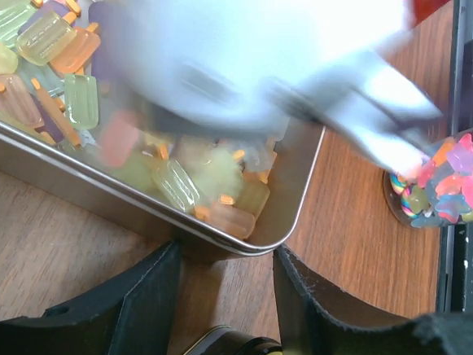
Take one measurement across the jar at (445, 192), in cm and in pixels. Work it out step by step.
Physical size ≈ 6.1 cm
Edges: (439, 141), (449, 224)
Apparent size = √((449 − 439)² + (224 − 141)²) = 84 px
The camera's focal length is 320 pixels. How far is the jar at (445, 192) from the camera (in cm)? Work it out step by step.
Depth = focal length × physical size / apparent size = 320 × 6.1 / 84 = 23.2 cm
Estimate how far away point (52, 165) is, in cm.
11.0
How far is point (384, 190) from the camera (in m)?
0.253
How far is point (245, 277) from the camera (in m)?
0.183
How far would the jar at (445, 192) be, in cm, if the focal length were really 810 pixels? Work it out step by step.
Depth = focal length × physical size / apparent size = 810 × 6.1 / 84 = 58.8 cm
